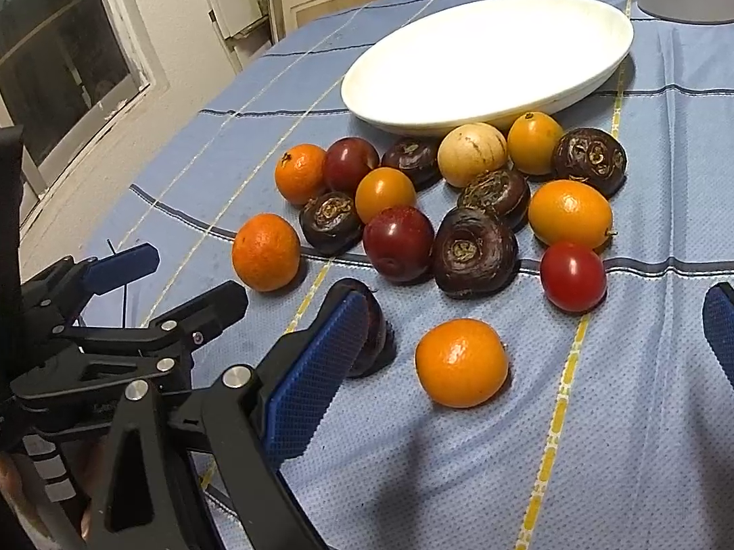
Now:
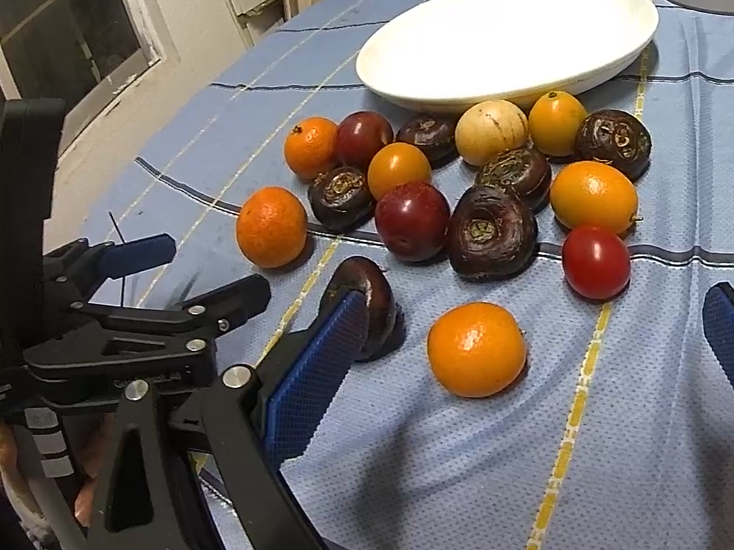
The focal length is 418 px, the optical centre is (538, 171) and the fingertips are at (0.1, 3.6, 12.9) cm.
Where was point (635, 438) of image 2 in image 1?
[615, 443]
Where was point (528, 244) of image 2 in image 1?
[508, 261]
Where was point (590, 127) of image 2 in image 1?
[566, 146]
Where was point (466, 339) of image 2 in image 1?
[450, 354]
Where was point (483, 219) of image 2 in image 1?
[465, 240]
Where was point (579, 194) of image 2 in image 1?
[555, 213]
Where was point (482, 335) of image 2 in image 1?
[464, 349]
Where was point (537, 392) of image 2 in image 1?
[520, 401]
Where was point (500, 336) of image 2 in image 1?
[482, 350]
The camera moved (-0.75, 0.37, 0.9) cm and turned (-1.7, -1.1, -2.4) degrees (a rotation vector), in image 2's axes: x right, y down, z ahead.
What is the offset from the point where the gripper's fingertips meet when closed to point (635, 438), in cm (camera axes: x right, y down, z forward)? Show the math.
Match in image 1: (615, 443)
Lens distortion: too large to triangulate
Depth by eye: about 12.3 cm
Right of the camera: about 3.5 cm
Down from the camera: about 9.5 cm
From the fingertips = (right, down, depth) - fingertips = (3.5, 9.5, 12.3) - (0.1, 3.6, 12.9) = (3.4, 5.9, -0.6) cm
Would the fingertips close on that exact spot? no
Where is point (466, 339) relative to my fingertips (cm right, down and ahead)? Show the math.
Match in image 1: (450, 354)
Lens distortion: too large to triangulate
Depth by eye: about 13.4 cm
Right of the camera: about -2.5 cm
Down from the camera: about 5.8 cm
From the fingertips = (right, down, depth) - fingertips = (-2.5, 5.8, 13.4) - (0.1, 3.6, 12.9) = (-2.6, 2.2, 0.5) cm
Would the fingertips close on that exact spot? no
